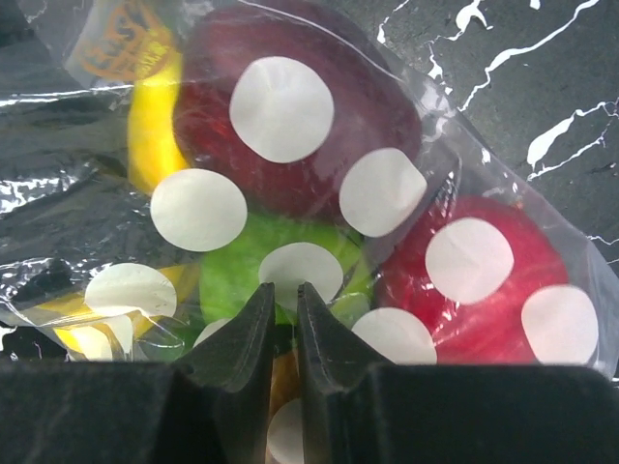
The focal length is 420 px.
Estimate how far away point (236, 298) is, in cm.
14.9
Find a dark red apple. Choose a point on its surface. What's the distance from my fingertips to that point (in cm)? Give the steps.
Where the fingertips would meet: pixel (284, 290), depth ≈ 14.9 cm
Dark red apple: pixel (475, 258), depth ≈ 14.9 cm
Forward = object depth − fingertip depth = 14.9 − 14.9 = 0.0 cm
Right of the fingertips ≈ 6.8 cm
Down from the fingertips ≈ -1.1 cm
Total distance = √(forward² + right² + down²) = √(0.0² + 6.8² + (-1.1)²) = 6.9 cm
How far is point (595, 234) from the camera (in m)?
0.204
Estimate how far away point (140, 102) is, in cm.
14.6
